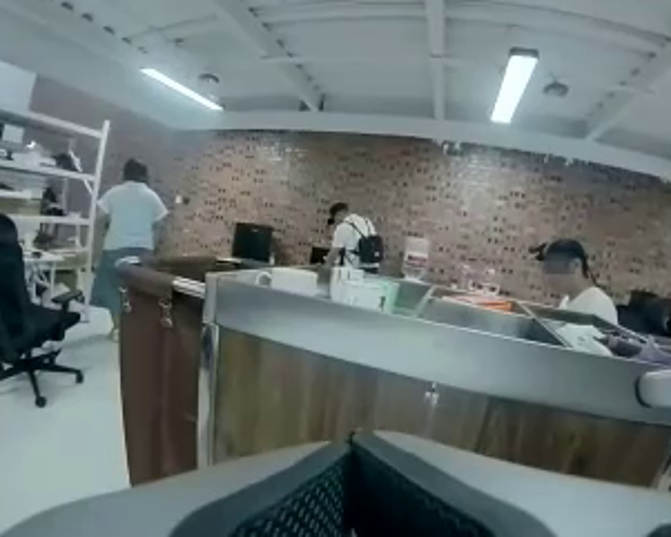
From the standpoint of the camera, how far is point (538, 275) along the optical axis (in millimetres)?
3259

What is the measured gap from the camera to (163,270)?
0.782m

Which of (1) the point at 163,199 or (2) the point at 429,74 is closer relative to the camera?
(2) the point at 429,74

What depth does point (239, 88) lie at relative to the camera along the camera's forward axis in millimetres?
3842

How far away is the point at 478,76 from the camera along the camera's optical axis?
9.058 feet

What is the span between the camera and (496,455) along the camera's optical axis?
0.385 metres

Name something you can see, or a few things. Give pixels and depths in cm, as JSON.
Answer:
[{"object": "cart", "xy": [389, 355], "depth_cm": 42.7}]

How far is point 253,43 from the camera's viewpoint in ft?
8.199

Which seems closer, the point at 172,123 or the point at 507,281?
the point at 507,281

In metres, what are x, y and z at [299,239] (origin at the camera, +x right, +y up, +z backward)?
(-0.428, 0.349, -4.006)

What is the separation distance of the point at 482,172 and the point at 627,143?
1726 millimetres

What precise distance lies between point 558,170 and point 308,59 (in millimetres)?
2837

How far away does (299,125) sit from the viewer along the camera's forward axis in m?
3.964

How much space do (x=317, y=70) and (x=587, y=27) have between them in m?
2.486

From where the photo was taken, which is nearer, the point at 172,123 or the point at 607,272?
the point at 607,272

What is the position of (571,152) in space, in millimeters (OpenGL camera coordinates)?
(2555, 1273, -3085)

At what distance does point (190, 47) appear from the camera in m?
2.915

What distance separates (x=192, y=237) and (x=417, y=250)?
9.834ft
